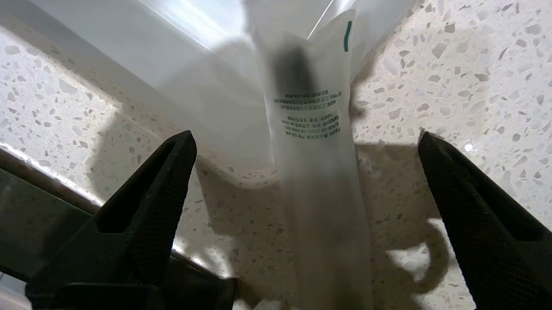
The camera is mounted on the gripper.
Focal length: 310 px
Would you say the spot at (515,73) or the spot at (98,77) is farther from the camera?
Of the spot at (515,73) and the spot at (98,77), the more distant from the viewpoint is the spot at (98,77).
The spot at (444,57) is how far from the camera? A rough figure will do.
The spot at (444,57) has a depth from the camera of 114 mm.
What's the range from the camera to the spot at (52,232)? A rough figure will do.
The camera is separated from the spot at (52,232) by 129 mm.
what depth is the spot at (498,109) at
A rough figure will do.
The estimated depth of the spot at (498,109) from the camera is 119 mm.
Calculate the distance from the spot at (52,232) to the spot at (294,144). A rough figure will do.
In the real scene, the spot at (52,232) and the spot at (294,144) are separated by 108 mm, point to point.
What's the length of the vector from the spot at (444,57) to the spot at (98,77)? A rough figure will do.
The 3D distance between the spot at (444,57) and the spot at (98,77) comes to 144 mm.
